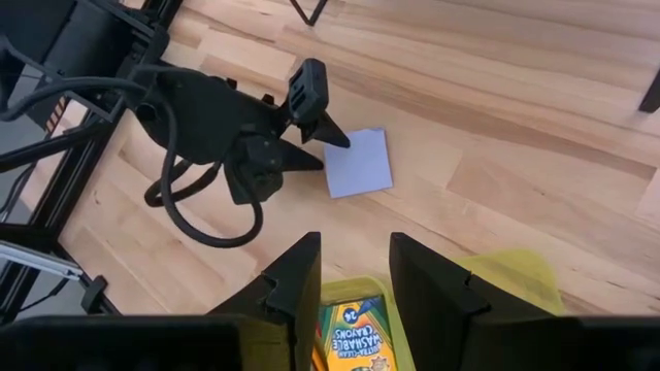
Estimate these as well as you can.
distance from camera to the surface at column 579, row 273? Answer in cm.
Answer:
29.5 cm
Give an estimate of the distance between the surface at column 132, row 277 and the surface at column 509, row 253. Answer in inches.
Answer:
20.6 in
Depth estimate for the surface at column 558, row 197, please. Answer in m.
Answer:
0.315 m
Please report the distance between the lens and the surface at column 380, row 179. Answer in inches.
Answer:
15.2 in
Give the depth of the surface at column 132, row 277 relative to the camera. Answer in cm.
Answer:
51.8 cm
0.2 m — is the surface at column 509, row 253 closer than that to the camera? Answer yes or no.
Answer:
No
